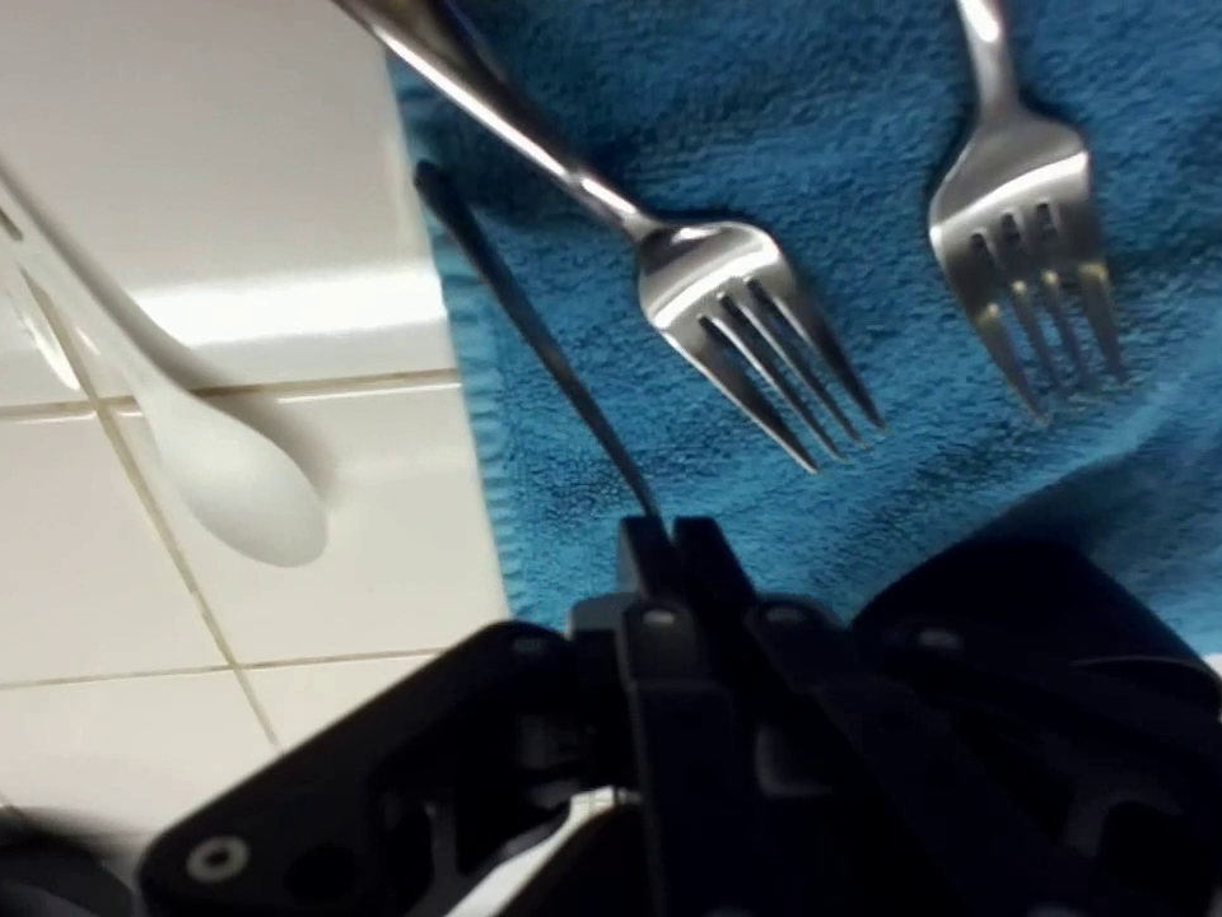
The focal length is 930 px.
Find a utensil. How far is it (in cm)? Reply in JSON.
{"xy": [1010, 212], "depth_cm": 17.7}
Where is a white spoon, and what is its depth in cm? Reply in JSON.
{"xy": [246, 488], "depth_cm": 23.8}
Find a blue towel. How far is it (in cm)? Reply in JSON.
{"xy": [766, 110], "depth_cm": 16.5}
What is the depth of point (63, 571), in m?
0.260
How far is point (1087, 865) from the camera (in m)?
0.076
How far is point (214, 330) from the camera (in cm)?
20.2
